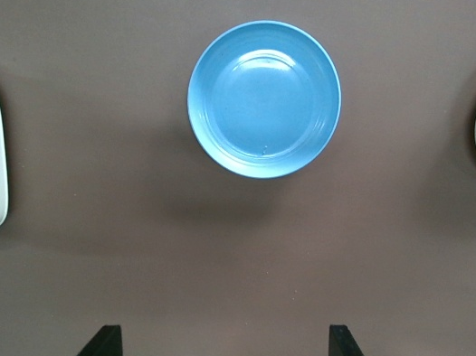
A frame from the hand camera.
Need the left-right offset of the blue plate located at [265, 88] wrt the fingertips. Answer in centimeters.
Right: 3.1 centimetres

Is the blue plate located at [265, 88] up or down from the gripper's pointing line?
Up

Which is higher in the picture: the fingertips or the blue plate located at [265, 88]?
The blue plate located at [265, 88]

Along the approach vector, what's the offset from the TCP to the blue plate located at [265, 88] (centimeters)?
31.9 centimetres

